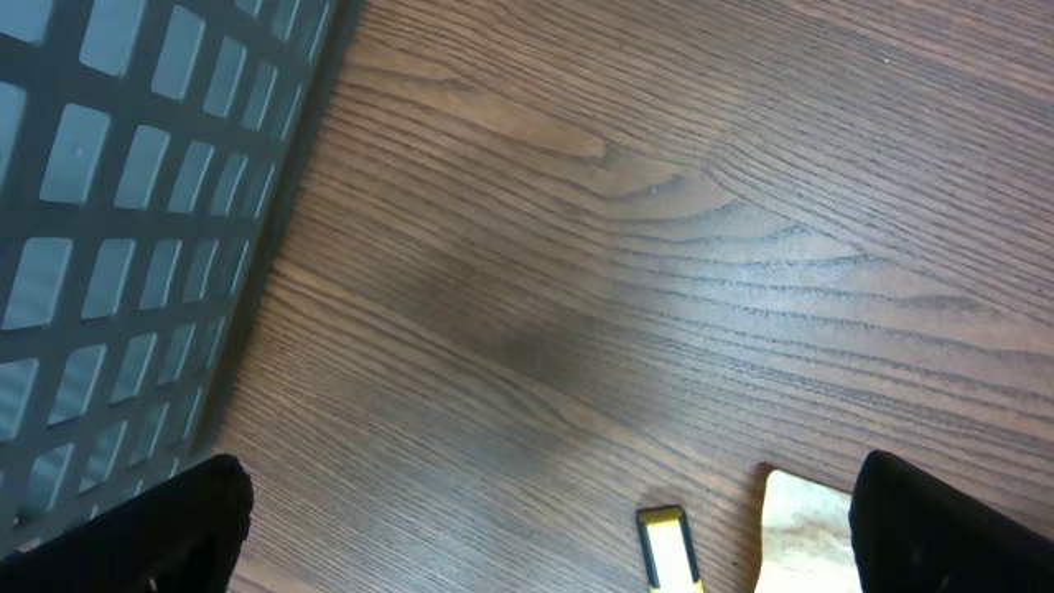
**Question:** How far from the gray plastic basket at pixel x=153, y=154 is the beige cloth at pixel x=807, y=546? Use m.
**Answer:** 0.32 metres

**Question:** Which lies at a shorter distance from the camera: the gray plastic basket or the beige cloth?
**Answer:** the gray plastic basket

